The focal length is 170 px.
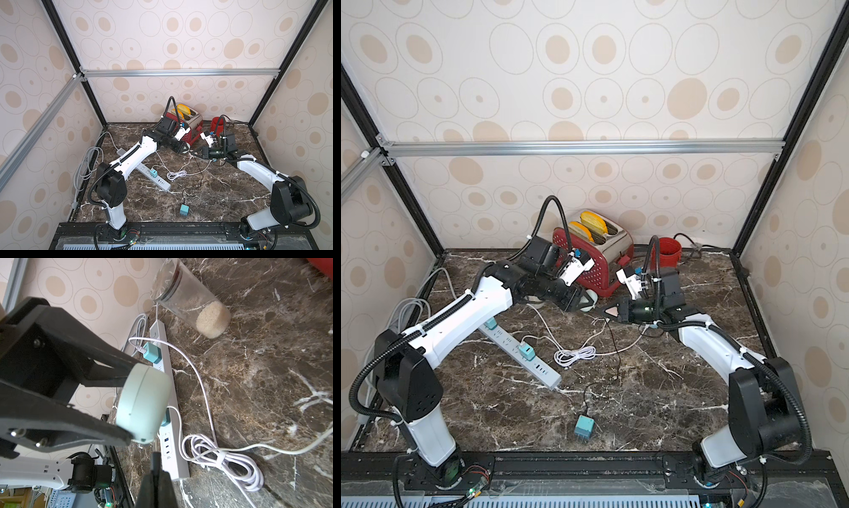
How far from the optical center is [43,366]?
115 millimetres

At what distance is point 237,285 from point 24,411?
1.329 feet

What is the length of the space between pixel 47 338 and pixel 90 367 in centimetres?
3.8

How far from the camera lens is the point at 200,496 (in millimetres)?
285

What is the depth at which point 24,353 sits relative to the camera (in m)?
0.10

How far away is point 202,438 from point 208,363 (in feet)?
0.49

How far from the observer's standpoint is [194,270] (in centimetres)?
49.8

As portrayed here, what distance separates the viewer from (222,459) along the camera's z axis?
255 millimetres

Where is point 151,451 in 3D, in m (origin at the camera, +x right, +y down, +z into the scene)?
(-0.040, 0.165, 0.421)

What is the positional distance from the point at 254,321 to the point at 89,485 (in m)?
0.55

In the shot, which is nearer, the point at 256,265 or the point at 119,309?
the point at 256,265

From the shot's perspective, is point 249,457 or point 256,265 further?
point 256,265

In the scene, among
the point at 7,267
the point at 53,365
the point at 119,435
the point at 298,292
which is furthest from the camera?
the point at 7,267

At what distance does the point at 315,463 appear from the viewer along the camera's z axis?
19.4 cm

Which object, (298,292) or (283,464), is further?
(298,292)

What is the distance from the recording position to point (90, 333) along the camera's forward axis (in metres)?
0.11

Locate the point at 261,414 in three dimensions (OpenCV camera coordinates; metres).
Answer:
(0.138, 0.043, 0.251)

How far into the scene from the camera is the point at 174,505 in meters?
0.07

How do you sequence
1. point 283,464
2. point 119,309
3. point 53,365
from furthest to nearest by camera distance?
1. point 119,309
2. point 283,464
3. point 53,365

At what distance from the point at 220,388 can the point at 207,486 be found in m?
0.16

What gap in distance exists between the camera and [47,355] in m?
0.12

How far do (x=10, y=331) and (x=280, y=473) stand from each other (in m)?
0.30

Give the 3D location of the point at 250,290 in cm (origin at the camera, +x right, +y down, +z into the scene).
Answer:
(15.7, -16.2, 32.6)
